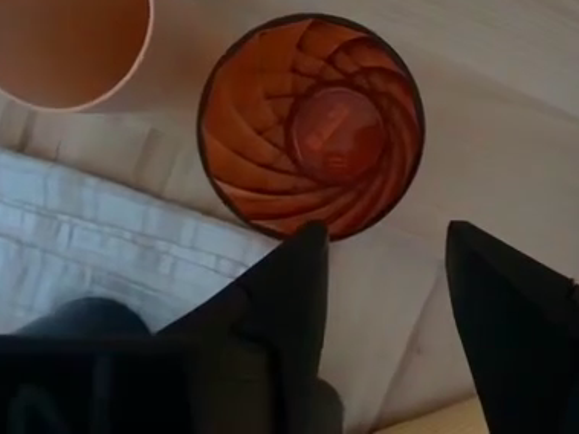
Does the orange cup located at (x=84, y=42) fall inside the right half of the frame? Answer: no
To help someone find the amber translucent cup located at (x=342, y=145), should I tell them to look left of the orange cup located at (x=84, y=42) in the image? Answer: no
